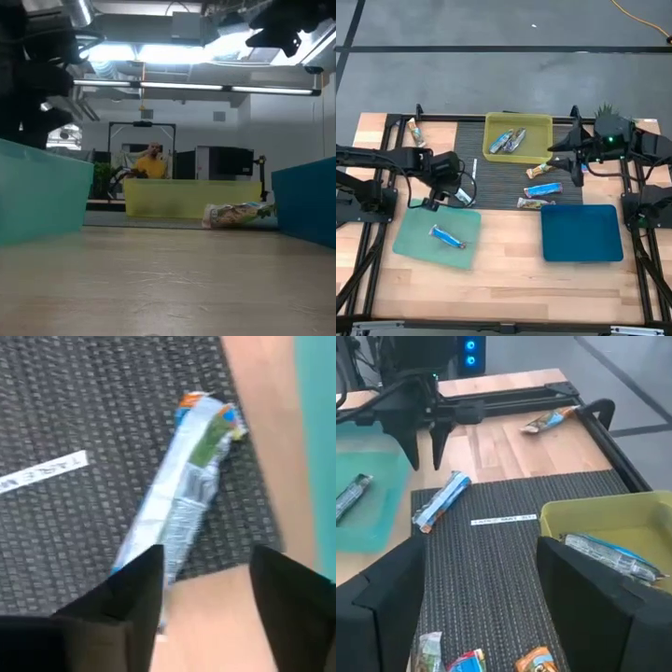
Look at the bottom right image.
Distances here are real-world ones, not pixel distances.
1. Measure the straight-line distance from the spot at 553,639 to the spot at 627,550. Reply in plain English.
Around 15.0 cm, point to point.
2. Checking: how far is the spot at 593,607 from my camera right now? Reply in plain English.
About 7.5 cm from the camera.
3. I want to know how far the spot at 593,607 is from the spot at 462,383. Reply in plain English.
It comes to 78.2 cm.
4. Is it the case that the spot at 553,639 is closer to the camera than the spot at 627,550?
yes
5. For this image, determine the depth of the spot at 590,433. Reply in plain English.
It's 63.5 cm away.
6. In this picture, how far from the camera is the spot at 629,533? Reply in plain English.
Looks like 46.6 cm.
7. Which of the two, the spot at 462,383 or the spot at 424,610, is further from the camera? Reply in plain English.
It's the spot at 462,383.
